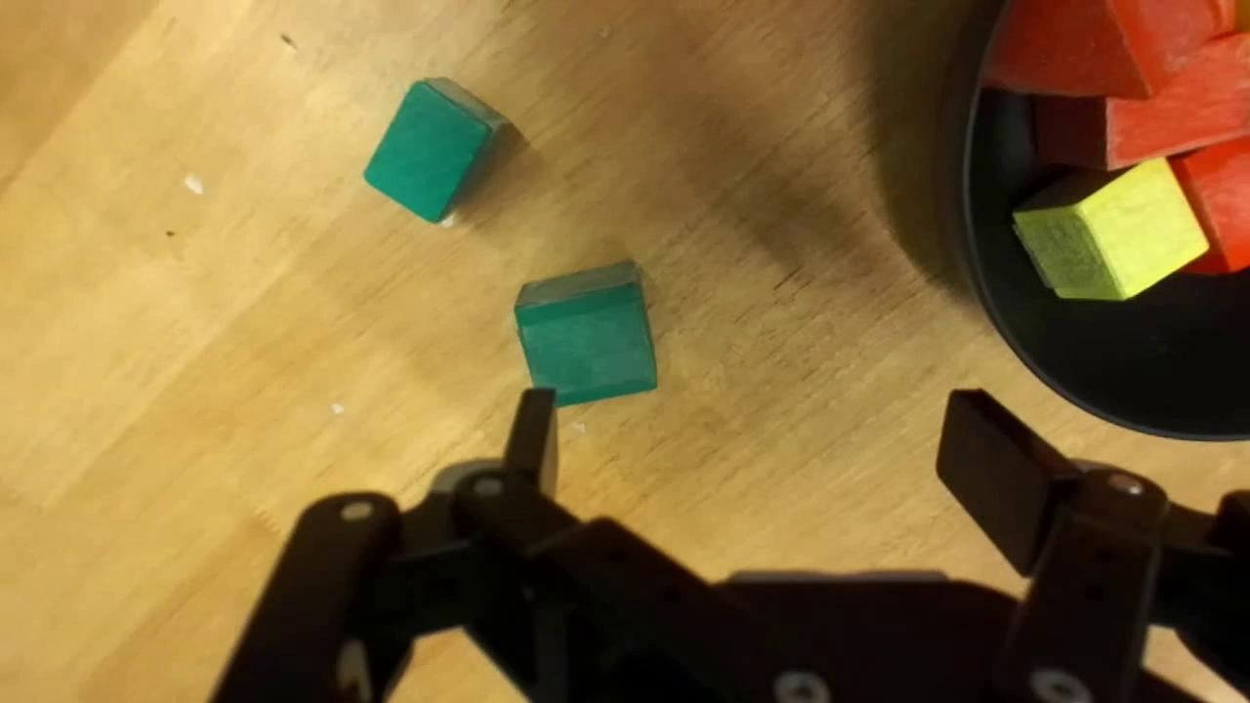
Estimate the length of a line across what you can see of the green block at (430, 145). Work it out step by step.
True size ~ 2.6 cm
Edges: (391, 122), (477, 173)
Size in the image = sqrt((477 - 391)**2 + (173 - 122)**2) = 100 px
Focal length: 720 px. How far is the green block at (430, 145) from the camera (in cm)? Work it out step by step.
Distance from the camera = focal length * true size / size in the image = 720 * 2.6 / 100 = 18.7 cm
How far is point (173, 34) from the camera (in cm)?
21.8
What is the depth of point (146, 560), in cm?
29.3
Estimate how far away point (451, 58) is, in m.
0.222
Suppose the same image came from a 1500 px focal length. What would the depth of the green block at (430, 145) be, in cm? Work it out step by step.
Distance from the camera = focal length * true size / size in the image = 1500 * 2.6 / 100 = 39.0 cm
